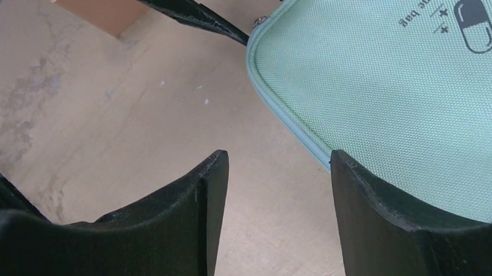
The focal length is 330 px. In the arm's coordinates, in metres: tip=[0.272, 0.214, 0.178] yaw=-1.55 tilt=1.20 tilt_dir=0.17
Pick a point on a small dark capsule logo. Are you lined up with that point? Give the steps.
Small dark capsule logo: pixel (470, 13)
Going straight down, the gripper lands at: (319, 174)
Offset right in the picture ~ 0.104 m
Offset up in the picture ~ 0.098 m
Picture right, in the arm's axes = (cos(yaw), sin(yaw)) = (cos(-1.55), sin(-1.55)) = (0.021, -1.000)
Picture up, in the arm's axes = (-sin(yaw), cos(yaw)) = (1.000, 0.021)
Move = offset right * picture right + offset up * picture up = 0.104 * (0.021, -1.000) + 0.098 * (1.000, 0.021) = (0.100, -0.102) m
Target = tip + move = (0.272, 0.214) + (0.100, -0.102) = (0.372, 0.112) m
Distance to move = sqrt(0.100**2 + (-0.102)**2) = 0.143 m
Lined up (within 0.02 m)? 0.143 >= 0.02, so no
